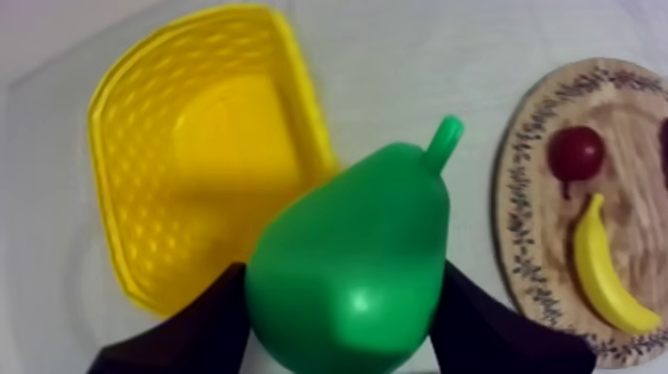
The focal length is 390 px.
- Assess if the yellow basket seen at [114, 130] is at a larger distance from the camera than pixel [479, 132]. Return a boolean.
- False
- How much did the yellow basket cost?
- I can't tell its price from the photo.
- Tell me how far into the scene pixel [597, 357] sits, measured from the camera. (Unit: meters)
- Approximately 0.290 m.
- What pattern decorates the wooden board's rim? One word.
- Leaves
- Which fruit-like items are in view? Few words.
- Green pear, banana, round red fruits
